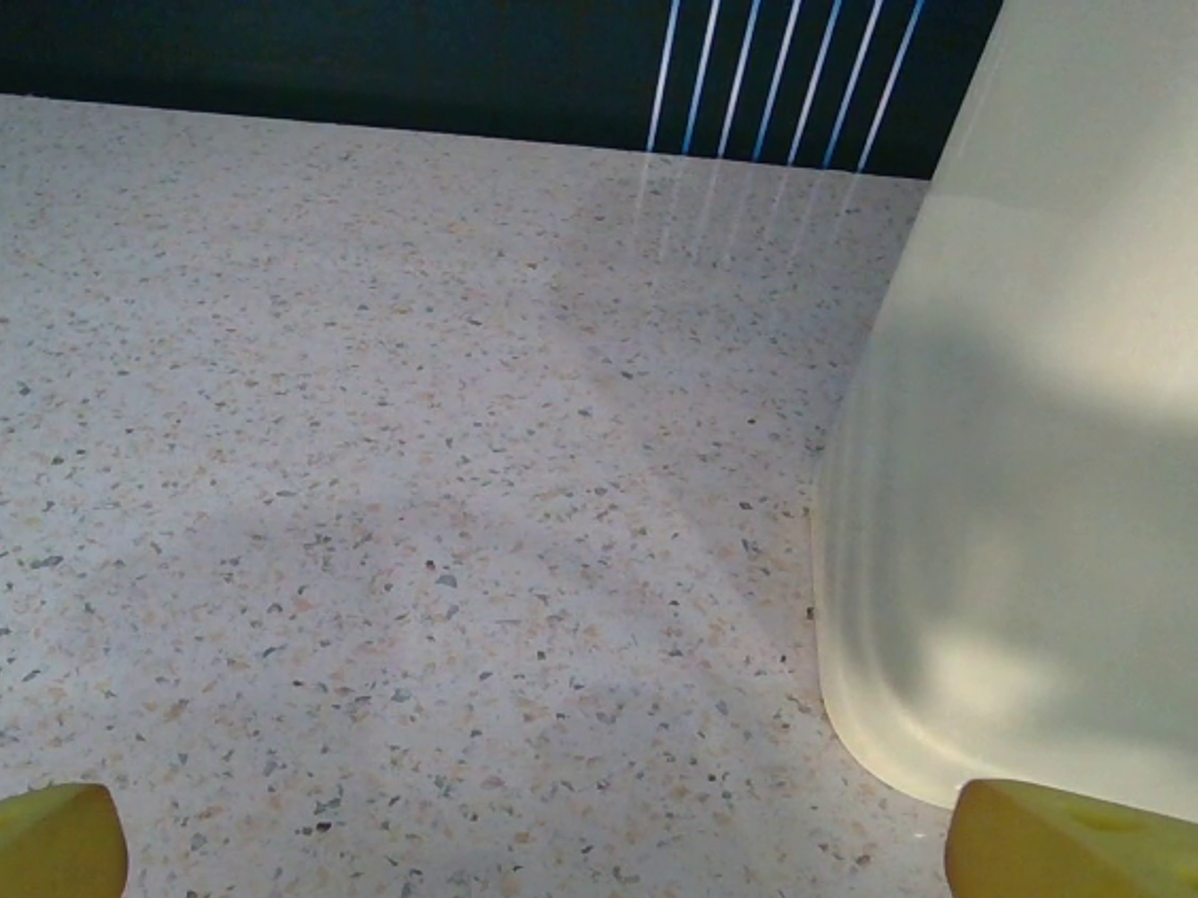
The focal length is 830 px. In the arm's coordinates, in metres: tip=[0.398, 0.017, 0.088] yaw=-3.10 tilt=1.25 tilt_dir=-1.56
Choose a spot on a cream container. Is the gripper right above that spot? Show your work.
Cream container: at (1031, 531)
Going straight down, the gripper lands: below the picture
Offset right in the picture ≈ 0.080 m
Offset up in the picture ≈ 0.051 m
Picture right, in the arm's axes = (cos(yaw), sin(yaw)) = (cos(-3.10), sin(-3.10)) = (-0.999, -0.042)
Picture up, in the arm's axes = (-sin(yaw), cos(yaw)) = (0.042, -0.999)
Move = offset right × picture right + offset up × picture up = 0.080 × (-0.999, -0.042) + 0.051 × (0.042, -0.999) = (-0.078, -0.054) m
Target = tip + move = (0.398, 0.017) + (-0.078, -0.054) = (0.320, -0.037) m
Distance to move = √((-0.078)² + (-0.054)²) = 0.095 m
Lined up (within 0.02 m)? 0.095 ≥ 0.02, so no
